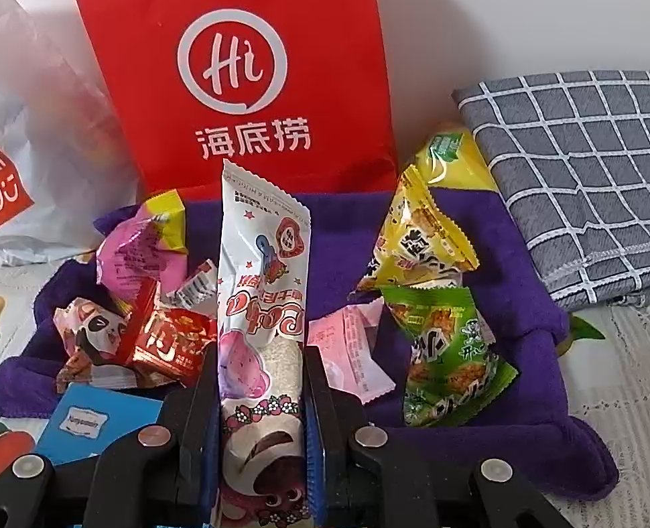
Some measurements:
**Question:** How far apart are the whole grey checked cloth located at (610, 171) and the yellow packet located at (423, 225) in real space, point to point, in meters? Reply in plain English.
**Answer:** In the real scene, the whole grey checked cloth located at (610, 171) and the yellow packet located at (423, 225) are separated by 0.210 m, point to point.

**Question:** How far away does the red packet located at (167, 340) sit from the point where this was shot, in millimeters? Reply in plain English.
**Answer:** From where the picture was taken, the red packet located at (167, 340) is about 214 mm away.

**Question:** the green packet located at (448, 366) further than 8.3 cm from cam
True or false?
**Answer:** true

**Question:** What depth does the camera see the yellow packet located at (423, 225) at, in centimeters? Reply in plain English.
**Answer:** The distance from the camera to the yellow packet located at (423, 225) is 24.1 cm.

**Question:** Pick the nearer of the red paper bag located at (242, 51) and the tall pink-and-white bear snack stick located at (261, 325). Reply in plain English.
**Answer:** Weighing the red paper bag located at (242, 51) against the tall pink-and-white bear snack stick located at (261, 325) for camera distance, the nearer is the tall pink-and-white bear snack stick.

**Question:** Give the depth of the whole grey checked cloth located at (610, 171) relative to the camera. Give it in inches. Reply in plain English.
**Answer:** The camera sees the whole grey checked cloth located at (610, 171) at a depth of 11.6 in.

